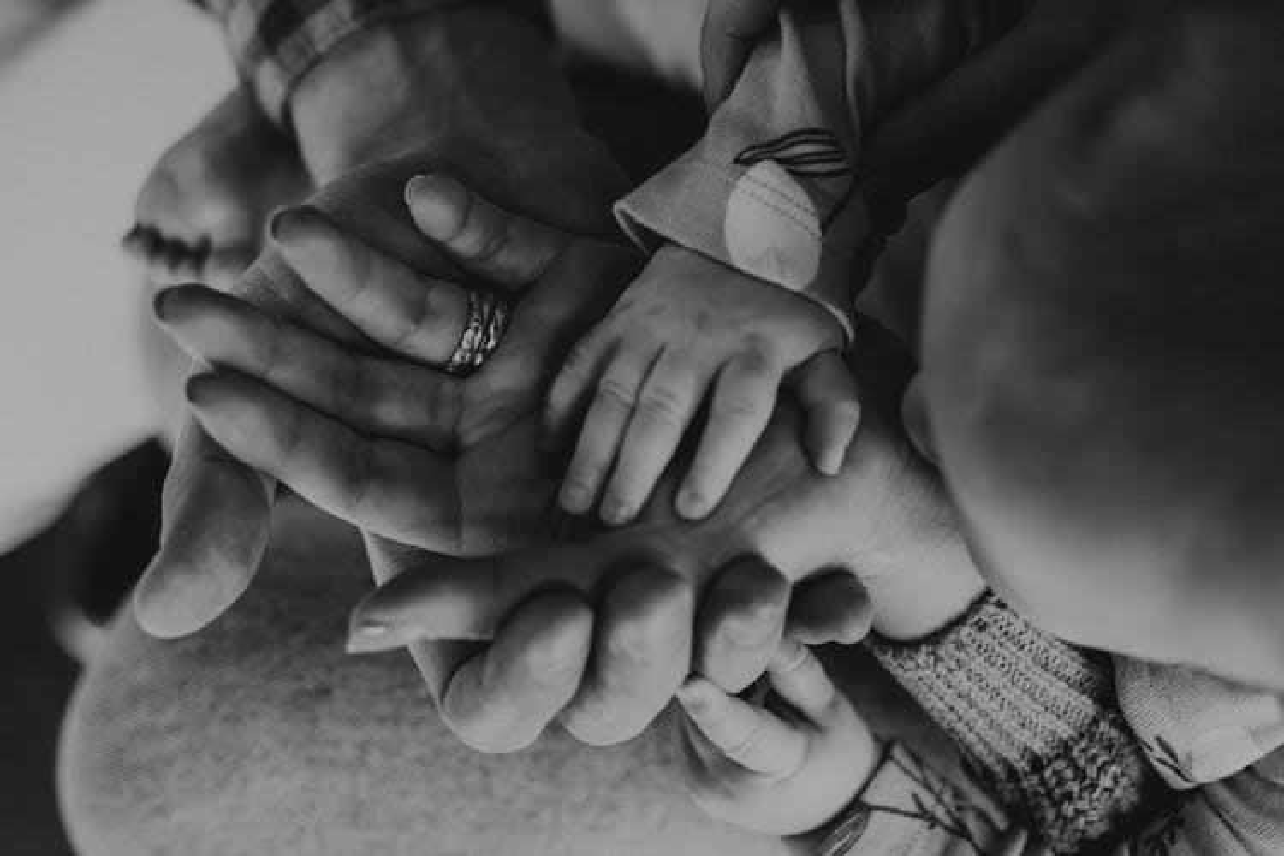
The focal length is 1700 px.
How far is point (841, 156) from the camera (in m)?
0.371
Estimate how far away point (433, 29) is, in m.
0.446
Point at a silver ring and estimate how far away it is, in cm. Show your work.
Pixel: (480, 332)
Edge pixels: (461, 374), (495, 293)
Size in the image = √((495 − 461)² + (374 − 293)²) = 88 px
Physical size ≈ 1.9 cm
Distance from the camera = focal length × physical size ÷ size in the image = 1700 × 1.9 ÷ 88 = 36.7 cm
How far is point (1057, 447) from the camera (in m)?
0.282
